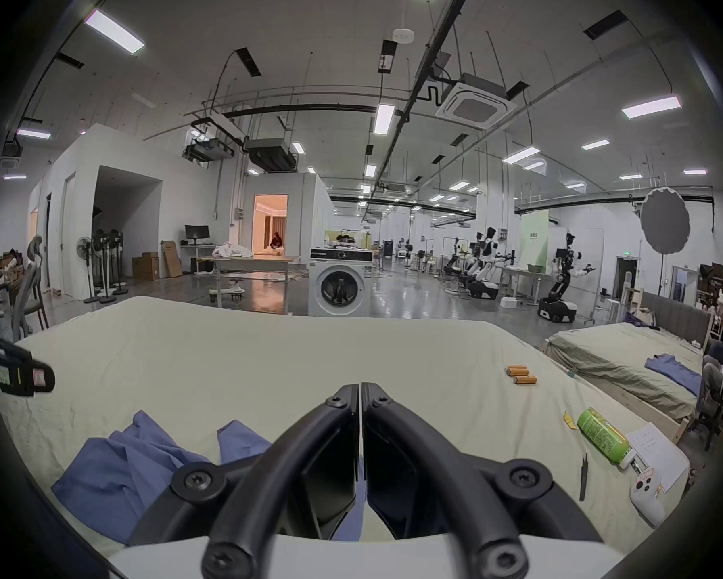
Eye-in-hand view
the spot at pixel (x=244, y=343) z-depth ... 68 centimeters
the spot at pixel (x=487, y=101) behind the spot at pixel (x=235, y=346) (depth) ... 164 centimeters
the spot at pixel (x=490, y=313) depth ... 344 centimeters
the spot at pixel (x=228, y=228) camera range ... 592 centimeters
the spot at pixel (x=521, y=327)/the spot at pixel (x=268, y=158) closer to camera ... the spot at pixel (x=521, y=327)
